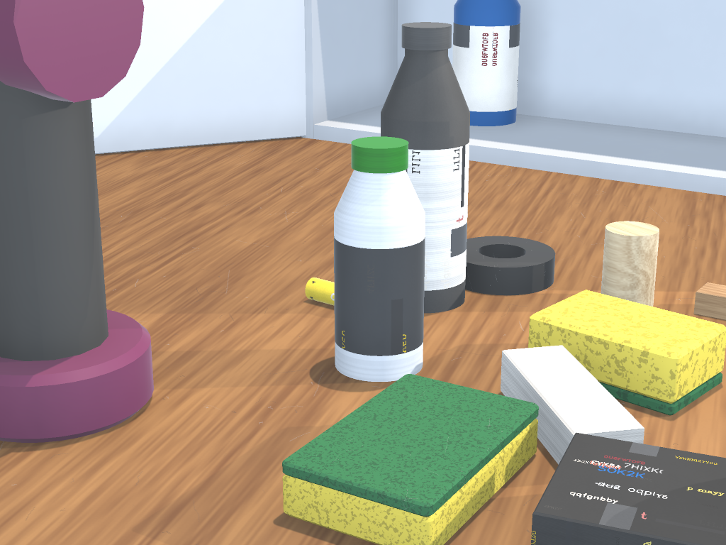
Give me the depth of the sponge located at (635, 348). Give it in centimetres. Format: JSON
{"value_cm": 59.4}
Given the cylinder located at (630, 261) and pixel (467, 91), return the one closer to the camera. Format: JSON
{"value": "cylinder located at (630, 261)"}
Can you tell how far pixel (271, 341) is from the camera, in centimetres? Format: JSON
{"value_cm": 68.5}
How far away does the bottle located at (434, 155) sit from the point where this was shot, in centimetres? Format: JSON
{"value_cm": 69.8}
